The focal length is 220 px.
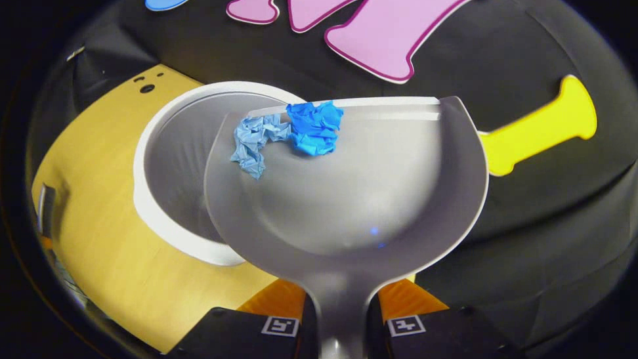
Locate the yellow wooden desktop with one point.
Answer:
[107,247]

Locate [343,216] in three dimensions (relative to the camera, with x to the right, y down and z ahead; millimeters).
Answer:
(17, 29, 145)

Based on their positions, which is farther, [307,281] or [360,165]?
[360,165]

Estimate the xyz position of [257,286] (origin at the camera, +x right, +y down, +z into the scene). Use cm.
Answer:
(-11.0, 20.8, 30.7)

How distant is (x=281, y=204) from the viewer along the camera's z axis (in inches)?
6.08

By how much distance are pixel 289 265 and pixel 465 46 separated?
11.42 inches

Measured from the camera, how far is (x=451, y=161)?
13.3 cm

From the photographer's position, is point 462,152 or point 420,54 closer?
point 462,152

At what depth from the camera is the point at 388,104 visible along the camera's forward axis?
0.150m

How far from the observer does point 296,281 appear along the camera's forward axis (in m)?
0.103

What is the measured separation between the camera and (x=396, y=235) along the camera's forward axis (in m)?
0.131

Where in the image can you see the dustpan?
[342,209]

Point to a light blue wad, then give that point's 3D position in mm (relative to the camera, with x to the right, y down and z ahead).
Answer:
(253, 139), at (-53, -36, 160)

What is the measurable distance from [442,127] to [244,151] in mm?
162

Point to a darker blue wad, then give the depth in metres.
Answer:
(312, 126), 0.154 metres

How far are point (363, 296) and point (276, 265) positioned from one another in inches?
2.17

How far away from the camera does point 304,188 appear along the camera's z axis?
0.510 feet

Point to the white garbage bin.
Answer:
(178, 155)

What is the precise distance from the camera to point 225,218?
13.1cm

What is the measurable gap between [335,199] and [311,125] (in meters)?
0.065

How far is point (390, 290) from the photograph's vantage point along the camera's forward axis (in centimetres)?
9.2

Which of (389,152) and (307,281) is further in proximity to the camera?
(389,152)
